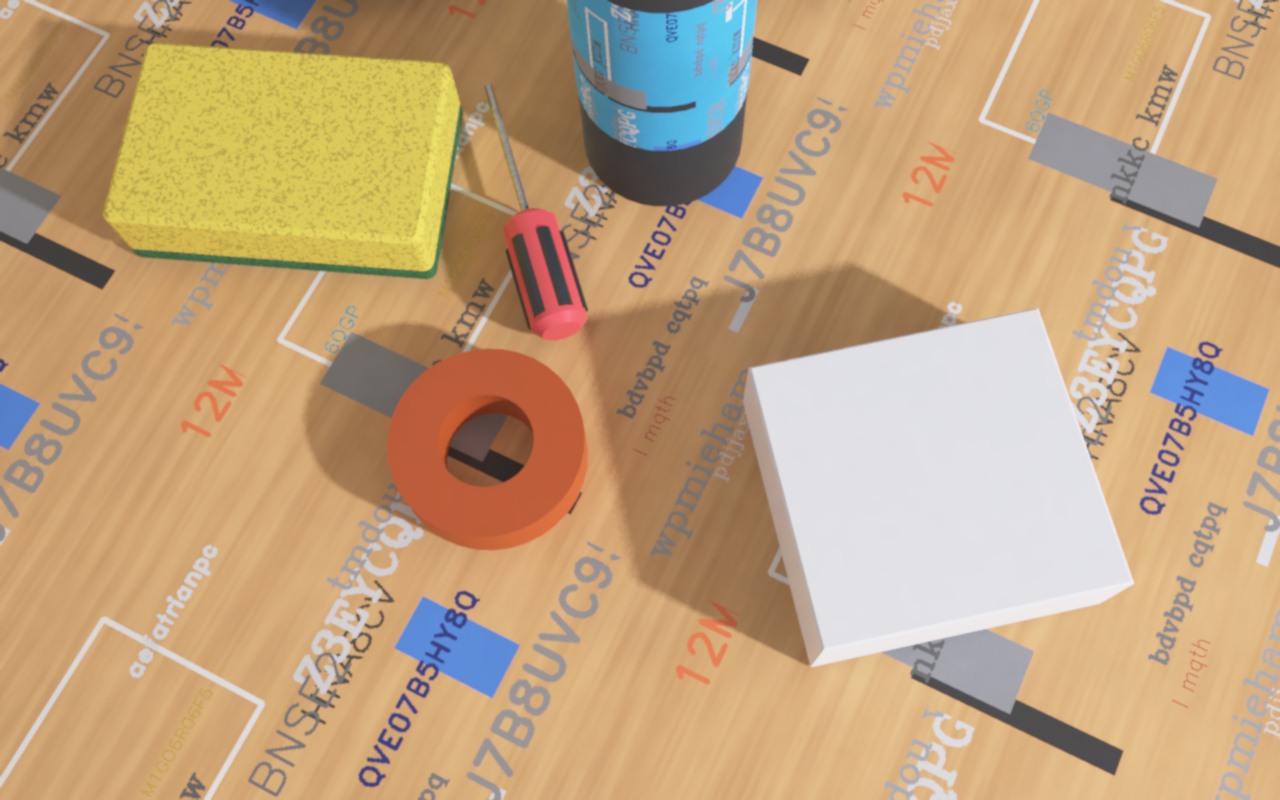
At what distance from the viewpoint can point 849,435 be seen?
401 mm

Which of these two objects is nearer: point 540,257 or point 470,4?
point 540,257

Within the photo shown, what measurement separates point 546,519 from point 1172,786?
0.705 feet

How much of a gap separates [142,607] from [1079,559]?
0.995 ft

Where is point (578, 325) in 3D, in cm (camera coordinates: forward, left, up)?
(44.1, 2.1, 2.6)

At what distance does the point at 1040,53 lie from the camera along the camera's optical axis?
488 mm

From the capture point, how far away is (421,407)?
1.392ft

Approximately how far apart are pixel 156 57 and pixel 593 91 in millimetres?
167

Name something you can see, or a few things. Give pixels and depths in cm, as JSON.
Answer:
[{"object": "box", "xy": [930, 487], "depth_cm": 39.5}]

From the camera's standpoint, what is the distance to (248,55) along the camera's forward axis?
0.46 metres

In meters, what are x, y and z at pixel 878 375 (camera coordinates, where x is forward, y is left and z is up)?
(0.408, -0.077, 0.008)

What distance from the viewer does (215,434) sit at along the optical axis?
0.44 metres

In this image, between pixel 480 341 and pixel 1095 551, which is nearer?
pixel 1095 551

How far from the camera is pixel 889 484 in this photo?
39.6 centimetres

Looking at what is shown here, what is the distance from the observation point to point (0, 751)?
1.339ft

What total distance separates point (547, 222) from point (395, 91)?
2.86 inches

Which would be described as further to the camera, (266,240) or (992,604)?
(266,240)

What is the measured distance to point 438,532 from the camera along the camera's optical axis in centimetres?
42.0
